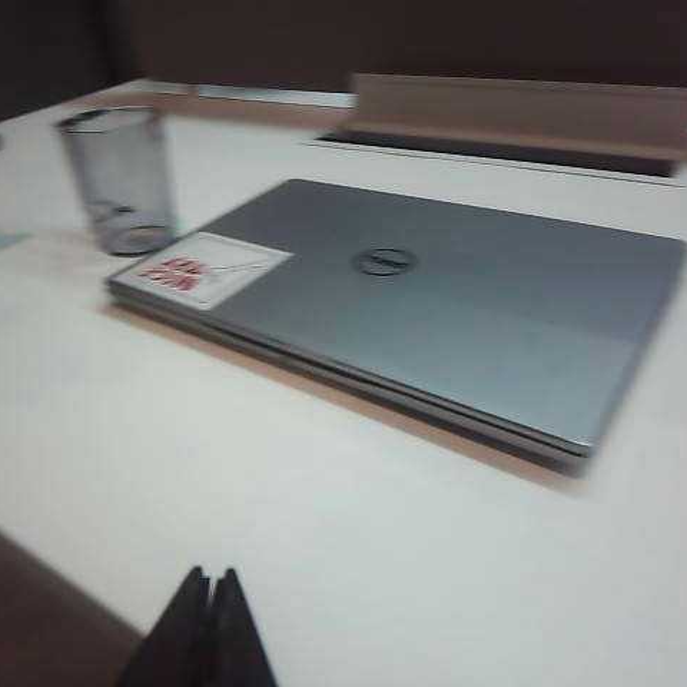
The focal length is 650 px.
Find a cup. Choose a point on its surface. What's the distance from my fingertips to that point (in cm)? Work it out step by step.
Where the fingertips would meet: pixel (215, 594), depth ≈ 9.6 cm
Cup: pixel (116, 143), depth ≈ 48.1 cm
Forward = object depth - fingertip depth = 48.1 - 9.6 = 38.5 cm
Right of the fingertips ≈ -10.8 cm
Down from the fingertips ≈ -18.3 cm
Total distance = √(forward² + right² + down²) = √(38.5² + (-10.8)² + (-18.3)²) = 44.0 cm
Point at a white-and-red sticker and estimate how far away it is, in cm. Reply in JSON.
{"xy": [205, 268], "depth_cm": 45.7}
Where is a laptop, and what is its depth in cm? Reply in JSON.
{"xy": [501, 325], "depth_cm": 36.0}
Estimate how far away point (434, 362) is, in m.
0.338
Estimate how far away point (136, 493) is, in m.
0.306
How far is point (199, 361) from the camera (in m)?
0.395
